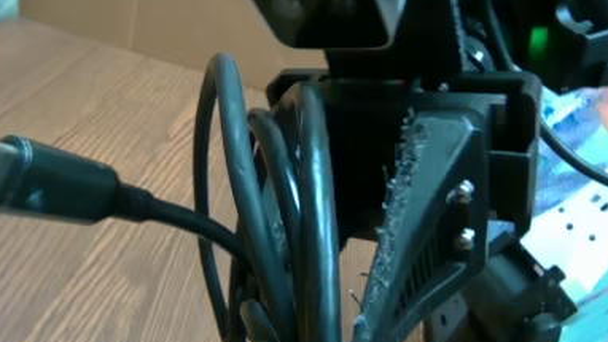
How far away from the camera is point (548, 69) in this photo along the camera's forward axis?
250mm

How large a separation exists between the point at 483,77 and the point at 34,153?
0.465 ft

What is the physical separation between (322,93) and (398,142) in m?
0.034

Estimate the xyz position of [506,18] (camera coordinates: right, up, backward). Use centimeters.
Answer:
(9.3, 7.0, -23.9)

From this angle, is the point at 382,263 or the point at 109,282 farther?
the point at 109,282

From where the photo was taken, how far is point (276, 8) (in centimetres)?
16.1

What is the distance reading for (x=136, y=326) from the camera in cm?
46.5

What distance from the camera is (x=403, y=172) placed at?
15.8 cm

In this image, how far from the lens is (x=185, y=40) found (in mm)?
933

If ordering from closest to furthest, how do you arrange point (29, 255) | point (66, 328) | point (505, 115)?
point (505, 115) < point (66, 328) < point (29, 255)

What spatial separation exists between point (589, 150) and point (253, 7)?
2.211 ft

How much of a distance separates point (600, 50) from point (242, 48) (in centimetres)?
75.5

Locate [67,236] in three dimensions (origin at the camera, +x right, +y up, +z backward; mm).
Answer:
(-245, -68, -530)

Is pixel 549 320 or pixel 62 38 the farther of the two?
pixel 62 38

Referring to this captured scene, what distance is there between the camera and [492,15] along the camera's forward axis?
21.7 centimetres

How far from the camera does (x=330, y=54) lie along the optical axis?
19.6 cm

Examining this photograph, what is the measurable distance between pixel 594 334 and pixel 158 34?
47.06 inches

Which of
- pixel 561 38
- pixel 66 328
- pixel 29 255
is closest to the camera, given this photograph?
pixel 561 38

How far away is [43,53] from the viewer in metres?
0.848

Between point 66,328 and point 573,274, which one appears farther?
point 66,328

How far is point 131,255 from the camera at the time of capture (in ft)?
1.756

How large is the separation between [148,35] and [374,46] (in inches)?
33.65

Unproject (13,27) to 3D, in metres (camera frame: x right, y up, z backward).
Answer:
(-0.507, 0.250, -0.893)
